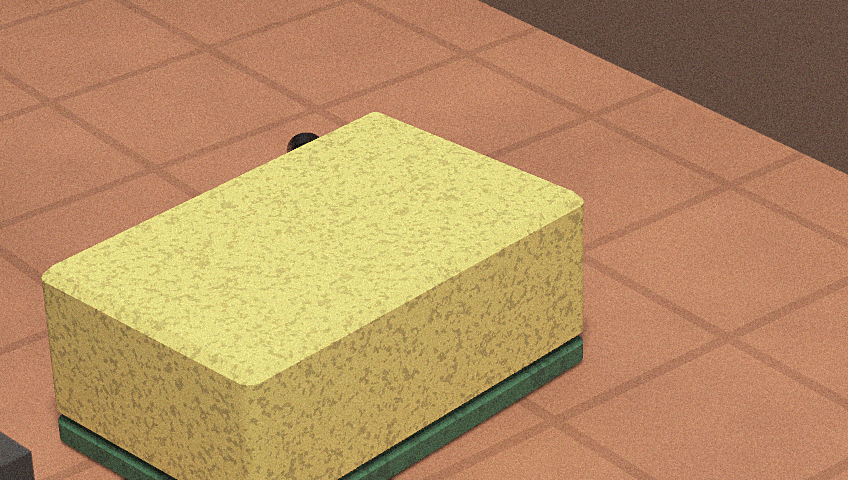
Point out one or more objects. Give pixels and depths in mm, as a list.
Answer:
- sponge (319, 313): 478 mm

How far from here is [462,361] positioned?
50.4 cm

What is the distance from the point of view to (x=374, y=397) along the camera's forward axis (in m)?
0.487

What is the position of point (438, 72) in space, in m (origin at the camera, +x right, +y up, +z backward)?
(0.004, 0.044, -0.663)

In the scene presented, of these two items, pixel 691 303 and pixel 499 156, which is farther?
pixel 499 156

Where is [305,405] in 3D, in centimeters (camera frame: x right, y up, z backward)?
(-2.2, -3.1, -47.3)

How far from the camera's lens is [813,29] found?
0.877m

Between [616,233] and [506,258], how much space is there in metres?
0.086

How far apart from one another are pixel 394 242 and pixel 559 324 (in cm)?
4.5

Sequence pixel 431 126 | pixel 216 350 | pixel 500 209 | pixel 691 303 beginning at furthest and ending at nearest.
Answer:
1. pixel 431 126
2. pixel 691 303
3. pixel 500 209
4. pixel 216 350

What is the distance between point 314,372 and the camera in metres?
0.472

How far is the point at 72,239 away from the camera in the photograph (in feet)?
1.934

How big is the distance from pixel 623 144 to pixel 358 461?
0.531ft

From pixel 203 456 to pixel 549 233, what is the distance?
0.086 meters

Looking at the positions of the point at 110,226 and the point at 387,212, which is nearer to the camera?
the point at 387,212

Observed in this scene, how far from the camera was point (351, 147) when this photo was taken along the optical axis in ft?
1.765

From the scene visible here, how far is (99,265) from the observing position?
49.7 cm

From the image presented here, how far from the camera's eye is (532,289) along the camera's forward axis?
51.4cm
